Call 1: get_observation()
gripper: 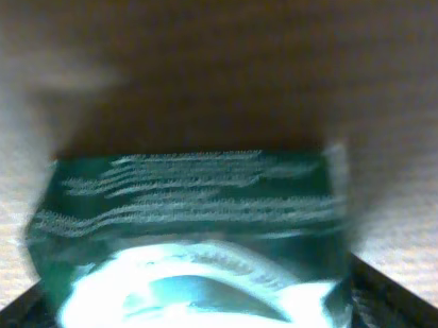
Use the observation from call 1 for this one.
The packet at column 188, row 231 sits 6 centimetres from the camera.
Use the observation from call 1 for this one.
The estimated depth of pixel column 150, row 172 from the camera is 7 centimetres.
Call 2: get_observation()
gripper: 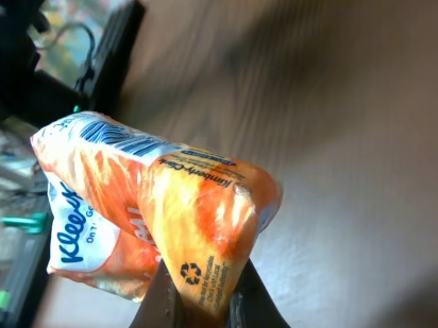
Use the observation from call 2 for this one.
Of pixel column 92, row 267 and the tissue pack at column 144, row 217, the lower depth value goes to the tissue pack at column 144, row 217.
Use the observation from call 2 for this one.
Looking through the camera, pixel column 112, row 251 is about 11 centimetres away.
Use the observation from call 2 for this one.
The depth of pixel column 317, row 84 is 24 centimetres.
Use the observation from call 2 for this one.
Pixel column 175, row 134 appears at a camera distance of 32 centimetres.
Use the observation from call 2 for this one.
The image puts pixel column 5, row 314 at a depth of 33 centimetres.
